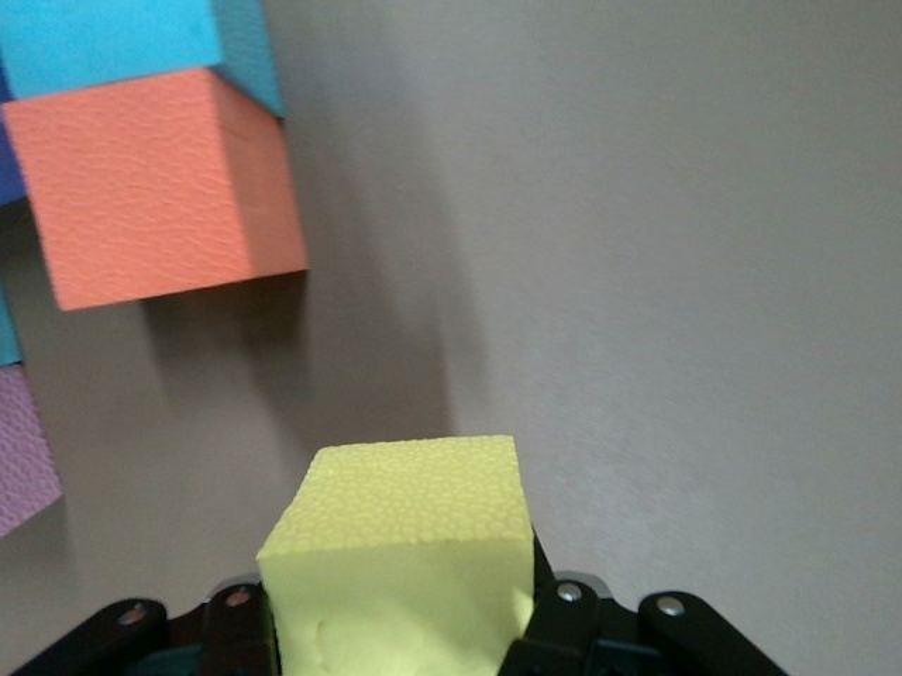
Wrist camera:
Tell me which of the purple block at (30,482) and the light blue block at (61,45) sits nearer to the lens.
The light blue block is closest.
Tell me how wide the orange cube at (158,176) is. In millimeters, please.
Probably around 81mm.
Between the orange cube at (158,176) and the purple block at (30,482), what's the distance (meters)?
Best guess: 0.149m.
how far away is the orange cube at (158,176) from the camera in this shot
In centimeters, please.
I'd say 15.3cm.
